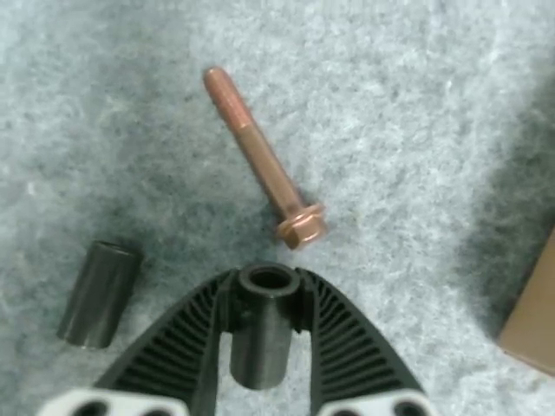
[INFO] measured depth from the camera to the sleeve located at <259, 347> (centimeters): 11.0
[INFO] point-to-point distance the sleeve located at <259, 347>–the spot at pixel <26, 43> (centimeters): 15.0
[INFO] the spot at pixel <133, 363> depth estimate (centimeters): 8.2
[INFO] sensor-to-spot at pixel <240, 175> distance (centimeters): 14.4
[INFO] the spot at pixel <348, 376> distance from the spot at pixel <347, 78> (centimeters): 10.7
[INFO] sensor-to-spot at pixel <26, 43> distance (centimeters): 15.6
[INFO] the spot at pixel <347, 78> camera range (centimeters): 14.8
